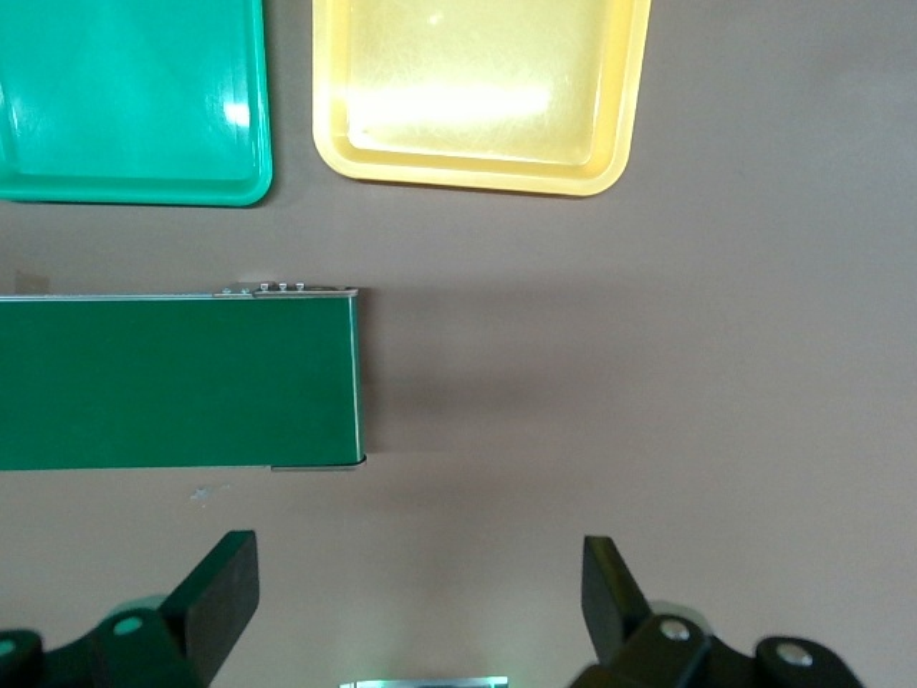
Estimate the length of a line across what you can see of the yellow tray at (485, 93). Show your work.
True span ≈ 26.5 cm
Edges: (314, 97), (635, 97)
Span in pixels = 635 − 314 = 321 px
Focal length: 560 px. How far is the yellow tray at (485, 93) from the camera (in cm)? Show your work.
Depth = focal length × true span ÷ span in pixels = 560 × 26.5 ÷ 321 = 46.2 cm
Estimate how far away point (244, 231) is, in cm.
49.9
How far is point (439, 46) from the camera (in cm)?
46.3
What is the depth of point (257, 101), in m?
0.457
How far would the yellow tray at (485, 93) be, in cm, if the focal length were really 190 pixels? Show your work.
Depth = focal length × true span ÷ span in pixels = 190 × 26.5 ÷ 321 = 15.7 cm
